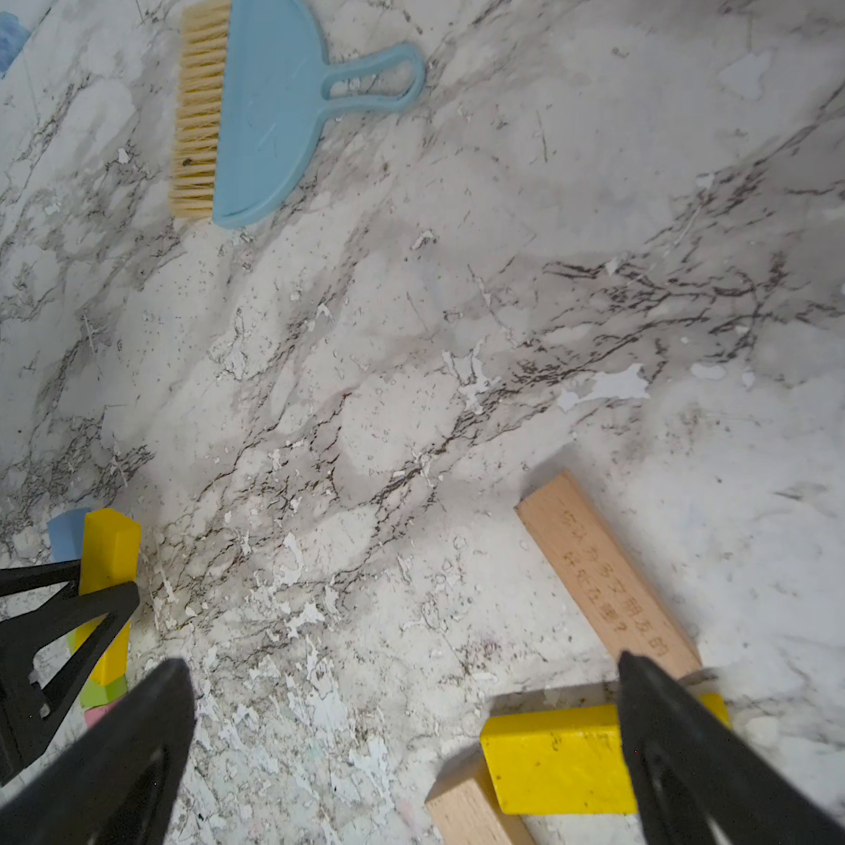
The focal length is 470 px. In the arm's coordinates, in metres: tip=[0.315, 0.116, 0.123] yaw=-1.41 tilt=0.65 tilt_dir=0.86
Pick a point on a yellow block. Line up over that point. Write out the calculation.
Yellow block: at (555, 762)
Going straight down, the gripper lands at: (518, 554)
Gap right in the picture: about 0.017 m
Gap up in the picture: about -0.071 m
Picture right, in the arm's axes = (cos(yaw), sin(yaw)) = (cos(-1.41), sin(-1.41)) = (0.160, -0.987)
Picture up, in the arm's axes = (-sin(yaw), cos(yaw)) = (0.987, 0.160)
Move = gap right * picture right + gap up * picture up = 0.017 * (0.160, -0.987) + (-0.071) * (0.987, 0.160) = (-0.067, -0.028) m
Target = tip + move = (0.315, 0.116) + (-0.067, -0.028) = (0.248, 0.088) m
Distance to move = sqrt((-0.067)^2 + (-0.028)^2) = 0.073 m
Already lined up (within 0.02 m)? 0.073 >= 0.02, so no
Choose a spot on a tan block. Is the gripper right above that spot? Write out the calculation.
Tan block: at (605, 579)
Going straight down, the gripper lands at: (518, 554)
Gap right in the picture: about 0.035 m
Gap up in the picture: about -0.002 m
Picture right, in the arm's axes = (cos(yaw), sin(yaw)) = (cos(-1.41), sin(-1.41)) = (0.160, -0.987)
Picture up, in the arm's axes = (-sin(yaw), cos(yaw)) = (0.987, 0.160)
Move = gap right * picture right + gap up * picture up = 0.035 * (0.160, -0.987) + (-0.002) * (0.987, 0.160) = (0.004, -0.035) m
Target = tip + move = (0.315, 0.116) + (0.004, -0.035) = (0.319, 0.081) m
Distance to move = sqrt(0.004^2 + (-0.035)^2) = 0.035 m
Lined up (within 0.02 m)? 0.035 >= 0.02, so no
